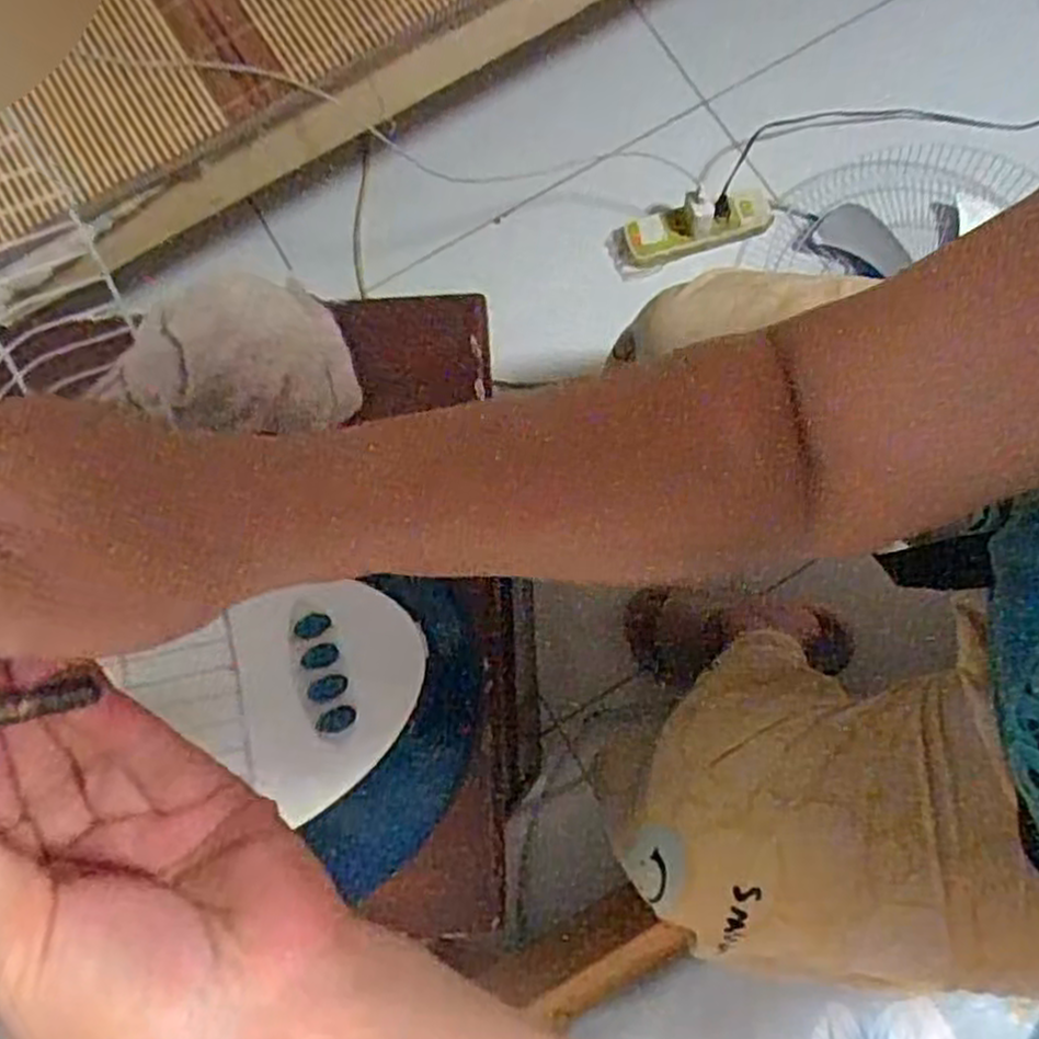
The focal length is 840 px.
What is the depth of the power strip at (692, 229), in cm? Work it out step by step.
Endpoints: (615, 248), (770, 201)
Physical size ≈ 20.1 cm
Size in pixels = √((770 − 615)² + (248 − 201)²) = 162 px
Depth = focal length × physical size ÷ size in pixels = 840 × 20.1 ÷ 162 = 104.2 cm
